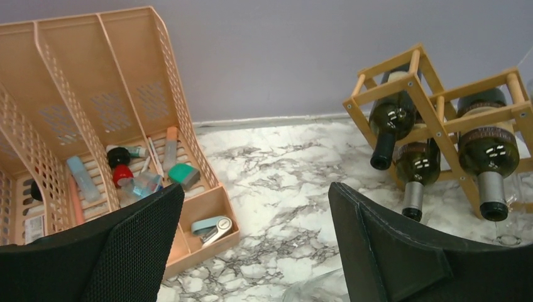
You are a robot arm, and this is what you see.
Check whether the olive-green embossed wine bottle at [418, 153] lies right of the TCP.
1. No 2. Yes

2.

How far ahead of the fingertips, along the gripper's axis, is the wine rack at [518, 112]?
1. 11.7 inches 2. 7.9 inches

2.

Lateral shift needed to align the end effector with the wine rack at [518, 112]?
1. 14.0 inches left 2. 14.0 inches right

2.

